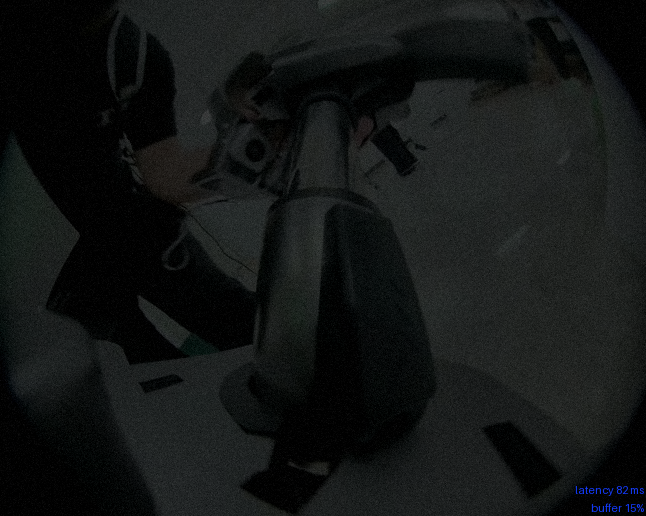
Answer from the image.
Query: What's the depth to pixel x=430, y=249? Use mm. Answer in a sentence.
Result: Pixel x=430, y=249 sits about 545 millimeters away.
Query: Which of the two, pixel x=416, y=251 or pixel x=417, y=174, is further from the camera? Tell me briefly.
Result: Pixel x=417, y=174.
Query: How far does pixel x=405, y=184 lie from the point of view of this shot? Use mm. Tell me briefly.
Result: Around 1165 millimeters.
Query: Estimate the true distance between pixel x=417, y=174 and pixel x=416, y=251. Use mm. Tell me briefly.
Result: Looks like 969 millimeters.
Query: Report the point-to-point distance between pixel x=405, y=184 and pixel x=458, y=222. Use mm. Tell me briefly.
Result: Around 839 millimeters.
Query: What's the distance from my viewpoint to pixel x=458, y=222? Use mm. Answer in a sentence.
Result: The camera is 504 millimeters from pixel x=458, y=222.
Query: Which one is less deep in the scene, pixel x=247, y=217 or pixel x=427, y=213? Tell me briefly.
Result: pixel x=427, y=213
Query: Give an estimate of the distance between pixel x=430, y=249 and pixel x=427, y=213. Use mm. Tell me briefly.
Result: 280 millimeters or so.
